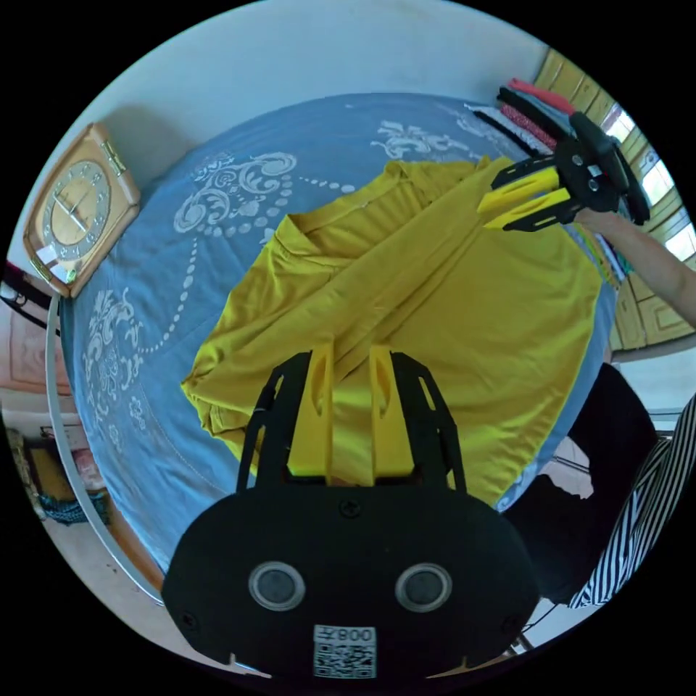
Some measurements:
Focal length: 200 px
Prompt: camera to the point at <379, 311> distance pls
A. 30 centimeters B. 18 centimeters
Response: A

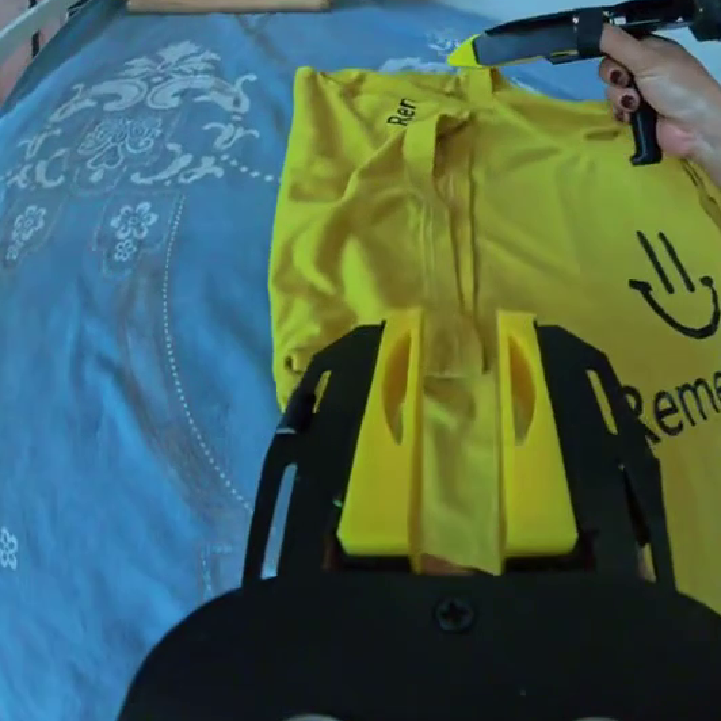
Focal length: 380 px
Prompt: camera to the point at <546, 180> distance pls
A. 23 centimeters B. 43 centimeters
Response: B

